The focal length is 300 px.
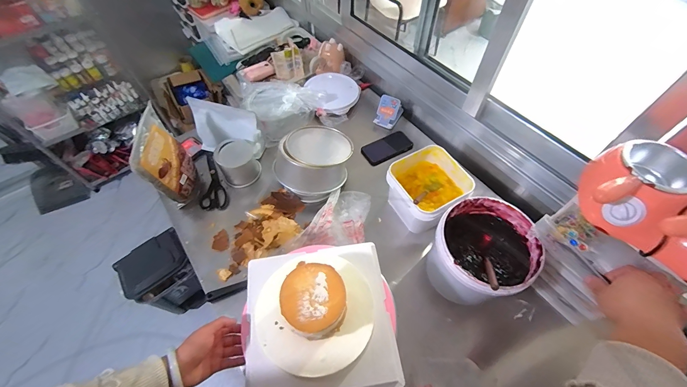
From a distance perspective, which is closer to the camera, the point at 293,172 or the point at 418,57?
the point at 293,172

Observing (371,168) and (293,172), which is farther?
(371,168)

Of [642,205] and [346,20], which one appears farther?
[346,20]

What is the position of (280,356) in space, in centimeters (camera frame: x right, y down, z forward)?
(-9.7, 25.3, 47.3)

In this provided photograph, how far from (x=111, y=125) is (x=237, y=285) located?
54.63 inches

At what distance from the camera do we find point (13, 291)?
1580mm

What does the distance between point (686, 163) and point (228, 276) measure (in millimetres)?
883

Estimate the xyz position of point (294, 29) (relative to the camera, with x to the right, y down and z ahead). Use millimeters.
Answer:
(-199, -670, 1244)

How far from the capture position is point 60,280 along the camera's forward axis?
161.5 cm

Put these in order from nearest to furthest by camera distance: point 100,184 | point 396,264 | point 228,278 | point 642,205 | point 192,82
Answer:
point 642,205 → point 228,278 → point 396,264 → point 192,82 → point 100,184

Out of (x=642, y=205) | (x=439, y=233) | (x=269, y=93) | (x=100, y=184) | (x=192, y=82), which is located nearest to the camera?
(x=642, y=205)

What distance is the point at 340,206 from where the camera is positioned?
845mm

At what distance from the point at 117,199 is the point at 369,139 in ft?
5.21

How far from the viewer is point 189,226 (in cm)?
83.5

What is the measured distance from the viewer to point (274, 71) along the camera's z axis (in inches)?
45.53

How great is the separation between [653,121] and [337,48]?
0.88 m

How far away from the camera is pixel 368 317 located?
1.651ft

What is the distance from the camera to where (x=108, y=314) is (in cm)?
164.5

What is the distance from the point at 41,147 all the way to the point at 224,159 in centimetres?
141.2

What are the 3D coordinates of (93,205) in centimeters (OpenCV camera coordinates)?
(-143.3, 7.0, 174.5)

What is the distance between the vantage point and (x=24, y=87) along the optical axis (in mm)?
1358

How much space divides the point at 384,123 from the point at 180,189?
62.8 centimetres

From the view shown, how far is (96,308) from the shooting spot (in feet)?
5.35
